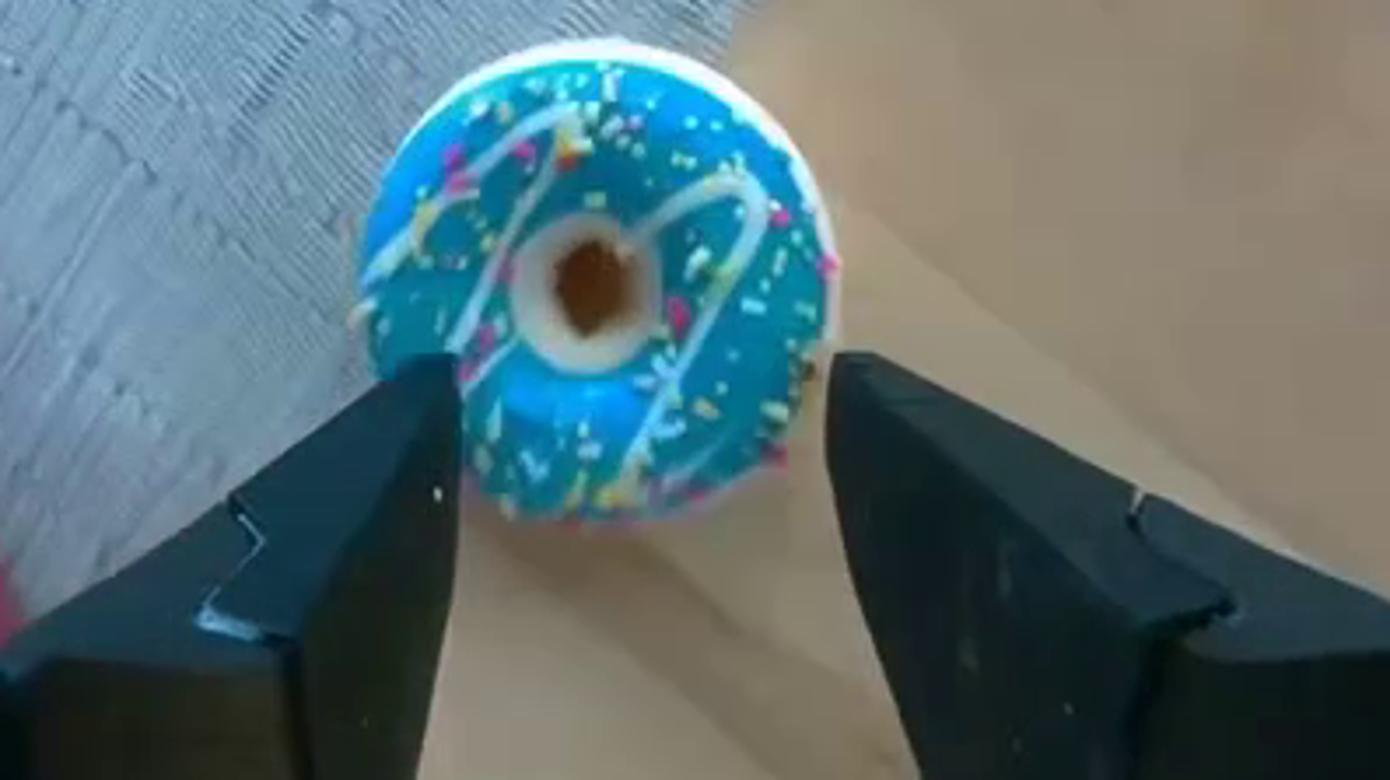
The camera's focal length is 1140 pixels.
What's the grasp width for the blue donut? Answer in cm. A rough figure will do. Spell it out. five centimetres
